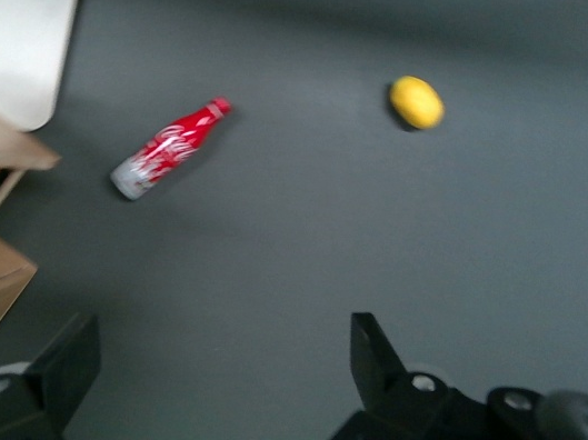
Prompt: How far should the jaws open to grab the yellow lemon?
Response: 2.3in

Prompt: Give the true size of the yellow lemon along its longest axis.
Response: 3.5in

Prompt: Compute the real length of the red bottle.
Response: 7.8in

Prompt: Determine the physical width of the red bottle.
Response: 2.0in

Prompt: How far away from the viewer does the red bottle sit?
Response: 23.0in

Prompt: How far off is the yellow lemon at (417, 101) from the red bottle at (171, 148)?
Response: 13.9in

